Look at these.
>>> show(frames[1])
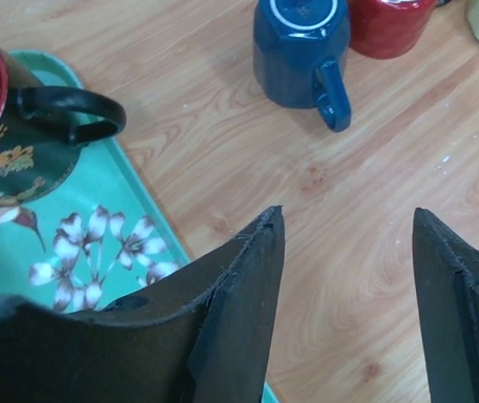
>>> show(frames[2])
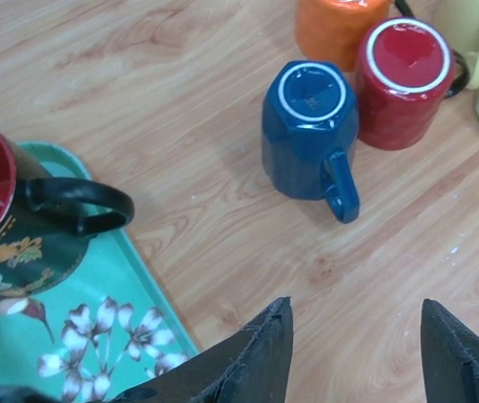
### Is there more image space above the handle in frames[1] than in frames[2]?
no

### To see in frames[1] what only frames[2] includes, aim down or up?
up

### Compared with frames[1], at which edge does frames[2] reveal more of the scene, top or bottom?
top

